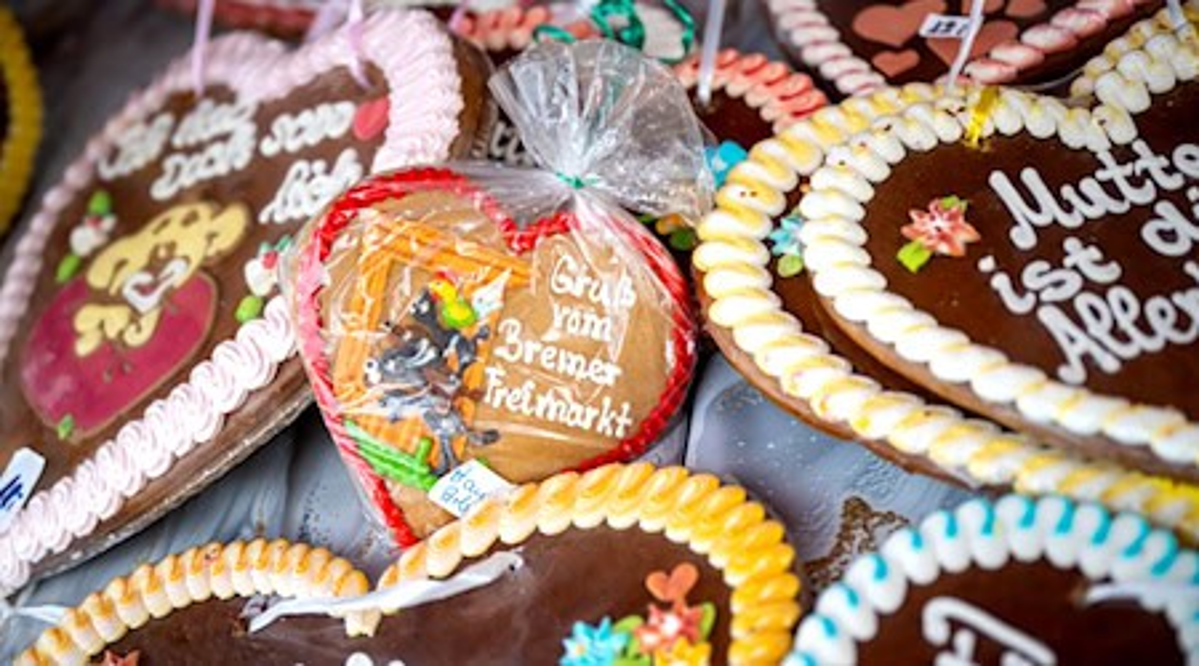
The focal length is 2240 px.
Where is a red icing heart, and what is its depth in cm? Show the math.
Position in the image: (110, 363)
Endpoints: (25, 392), (214, 313)
Size in pixels = sqrt((214 - 25)^2 + (392 - 313)^2) = 205 px
Real size ≈ 8.0 cm
Depth = focal length * real size / size in pixels = 2240 * 8.0 / 205 = 87.4 cm
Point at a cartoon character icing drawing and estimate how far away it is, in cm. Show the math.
Position in the image: (432, 366)
Endpoints: (438, 472), (440, 275)
Size in pixels = sqrt((440 - 438)^2 + (472 - 275)^2) = 197 px
Real size ≈ 6.9 cm
Depth = focal length * real size / size in pixels = 2240 * 6.9 / 197 = 78.5 cm
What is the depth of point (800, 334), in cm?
75.4
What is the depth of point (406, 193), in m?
0.80
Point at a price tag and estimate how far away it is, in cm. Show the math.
Position in the image: (467, 488)
Endpoints: (430, 496), (510, 483)
Size in pixels = sqrt((510 - 430)^2 + (496 - 483)^2) = 81 px
Real size ≈ 2.8 cm
Depth = focal length * real size / size in pixels = 2240 * 2.8 / 81 = 77.4 cm
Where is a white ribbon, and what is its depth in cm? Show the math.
Position in the image: (395, 592)
Endpoints: (251, 622), (520, 566)
Size in pixels = sqrt((520 - 251)^2 + (622 - 566)^2) = 275 px
Real size ≈ 9.3 cm
Depth = focal length * real size / size in pixels = 2240 * 9.3 / 275 = 75.8 cm
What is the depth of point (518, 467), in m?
0.79
